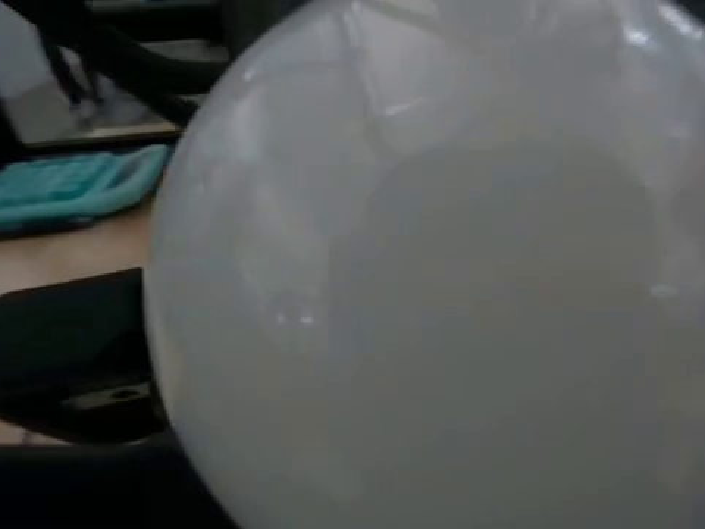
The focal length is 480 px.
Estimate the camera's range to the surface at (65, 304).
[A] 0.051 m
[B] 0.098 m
B
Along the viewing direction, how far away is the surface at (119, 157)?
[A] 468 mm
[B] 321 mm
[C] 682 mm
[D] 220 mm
A
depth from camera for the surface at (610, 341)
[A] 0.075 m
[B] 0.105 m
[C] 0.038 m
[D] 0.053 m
D
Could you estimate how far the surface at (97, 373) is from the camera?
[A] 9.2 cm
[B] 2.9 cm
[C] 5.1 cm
A
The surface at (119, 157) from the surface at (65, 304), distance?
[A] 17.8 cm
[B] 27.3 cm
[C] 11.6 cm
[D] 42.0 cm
D
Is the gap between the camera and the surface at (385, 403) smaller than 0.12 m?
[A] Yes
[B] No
A
